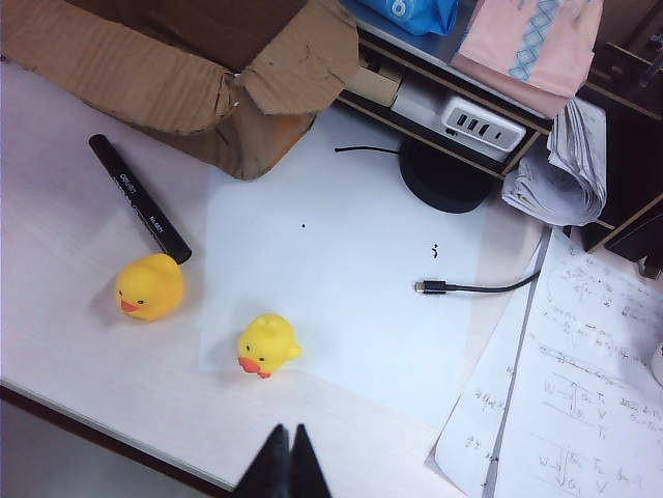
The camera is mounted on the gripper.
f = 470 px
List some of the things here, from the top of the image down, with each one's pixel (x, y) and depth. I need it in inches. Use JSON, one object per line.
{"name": "pink bag", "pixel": [539, 54], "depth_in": 15.1}
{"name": "cardboard box", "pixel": [378, 79], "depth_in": 18.1}
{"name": "cardboard box", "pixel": [232, 85], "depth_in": 12.0}
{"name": "white power strip", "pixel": [420, 100], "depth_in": 18.6}
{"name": "black round base", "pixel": [444, 183], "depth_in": 18.8}
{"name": "black marker pen", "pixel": [169, 240], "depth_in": 14.5}
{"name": "yellow rubber duck", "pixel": [150, 286], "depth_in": 12.5}
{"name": "black USB cable", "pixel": [427, 286], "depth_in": 16.4}
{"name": "yellow rubber duck", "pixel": [268, 341], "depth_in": 12.2}
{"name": "handwritten paper sheet", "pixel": [584, 419], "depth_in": 15.5}
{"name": "handwritten paper sheet", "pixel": [464, 448], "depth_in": 13.9}

